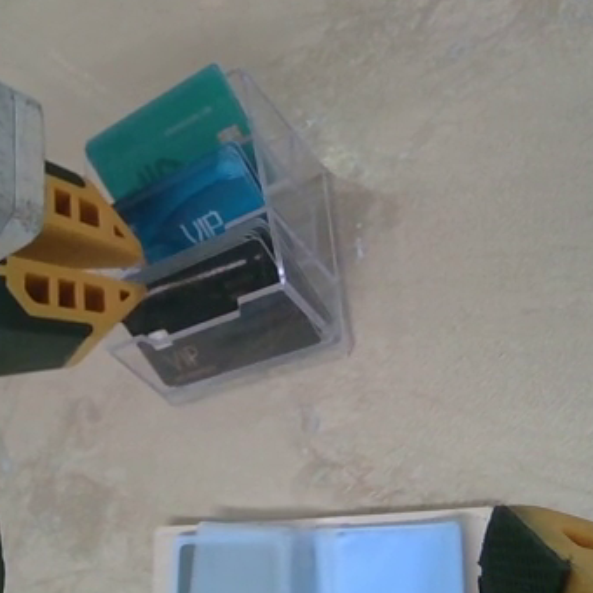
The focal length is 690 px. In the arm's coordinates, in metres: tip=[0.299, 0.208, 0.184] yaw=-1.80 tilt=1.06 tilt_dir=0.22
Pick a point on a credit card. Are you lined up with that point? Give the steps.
Credit card: pixel (197, 115)
Where the gripper would land if lowered straight down: (574, 580)
Error right in the picture ≈ -0.104 m
Error up in the picture ≈ 0.190 m
Picture right, in the arm's axes = (cos(yaw), sin(yaw)) = (cos(-1.80), sin(-1.80)) = (-0.227, -0.974)
Picture up, in the arm's axes = (-sin(yaw), cos(yaw)) = (0.974, -0.227)
Move = error right * picture right + error up * picture up = -0.104 * (-0.227, -0.974) + 0.190 * (0.974, -0.227) = (0.209, 0.058) m
Goal = tip + move = (0.299, 0.208) + (0.209, 0.058) = (0.508, 0.266) m
Length of the move = sqrt(0.209^2 + 0.058^2) = 0.217 m
Lined up (within 0.02 m)? 0.217 >= 0.02, so no
